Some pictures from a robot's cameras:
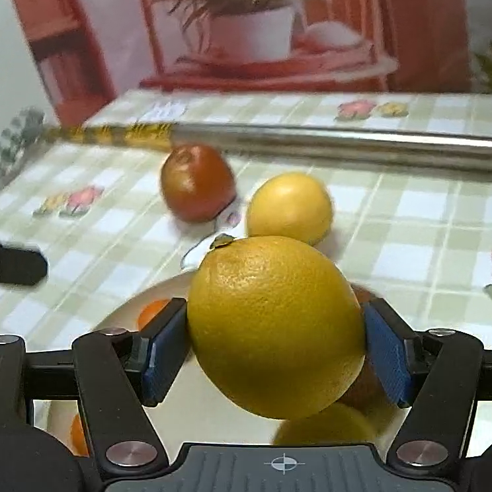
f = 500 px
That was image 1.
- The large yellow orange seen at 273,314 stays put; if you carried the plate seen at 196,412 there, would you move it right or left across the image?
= right
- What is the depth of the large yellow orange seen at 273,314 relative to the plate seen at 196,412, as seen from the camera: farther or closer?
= closer
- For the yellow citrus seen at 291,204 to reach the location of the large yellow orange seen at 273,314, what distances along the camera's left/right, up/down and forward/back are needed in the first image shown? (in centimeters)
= left by 0.9, down by 2.1, back by 21.0
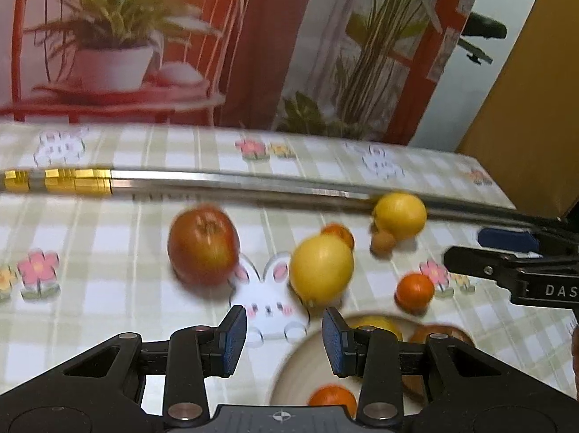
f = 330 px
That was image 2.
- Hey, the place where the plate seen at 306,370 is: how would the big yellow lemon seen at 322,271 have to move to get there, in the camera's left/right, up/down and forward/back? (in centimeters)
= left by 1.3, down by 7.3, back by 2.5
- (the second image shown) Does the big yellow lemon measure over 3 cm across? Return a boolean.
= true
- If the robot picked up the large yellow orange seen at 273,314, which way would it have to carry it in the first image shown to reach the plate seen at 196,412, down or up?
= down
